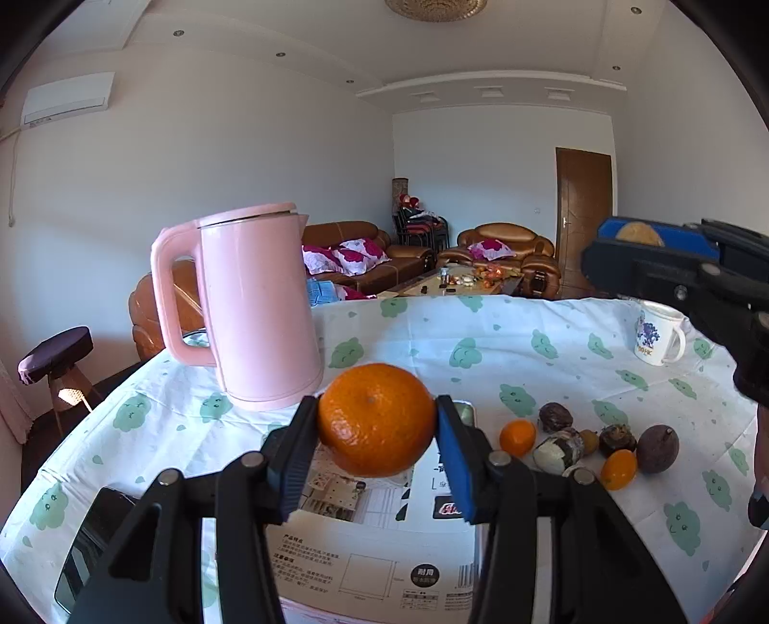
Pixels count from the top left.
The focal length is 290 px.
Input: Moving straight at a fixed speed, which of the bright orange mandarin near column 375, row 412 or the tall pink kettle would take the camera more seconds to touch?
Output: The tall pink kettle.
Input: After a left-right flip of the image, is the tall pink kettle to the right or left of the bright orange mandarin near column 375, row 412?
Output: Right.
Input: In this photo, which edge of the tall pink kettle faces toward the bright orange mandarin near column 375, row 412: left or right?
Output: Right.
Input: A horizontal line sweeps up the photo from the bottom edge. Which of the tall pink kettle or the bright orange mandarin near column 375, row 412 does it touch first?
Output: The bright orange mandarin.
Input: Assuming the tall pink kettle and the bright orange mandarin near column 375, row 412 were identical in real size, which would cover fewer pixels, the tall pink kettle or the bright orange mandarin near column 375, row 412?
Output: The tall pink kettle.
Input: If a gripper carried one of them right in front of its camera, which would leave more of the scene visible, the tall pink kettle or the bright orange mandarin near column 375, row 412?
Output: The bright orange mandarin.
